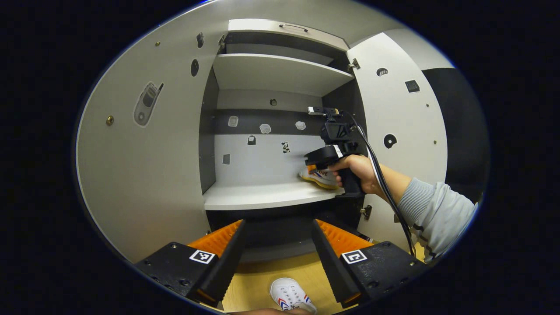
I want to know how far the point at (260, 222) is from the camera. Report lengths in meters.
0.510

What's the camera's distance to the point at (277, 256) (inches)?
12.4

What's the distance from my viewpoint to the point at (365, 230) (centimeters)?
34.7

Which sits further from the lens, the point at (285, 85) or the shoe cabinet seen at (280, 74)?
point at (285, 85)

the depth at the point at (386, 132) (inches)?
11.8

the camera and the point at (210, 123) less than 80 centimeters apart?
yes

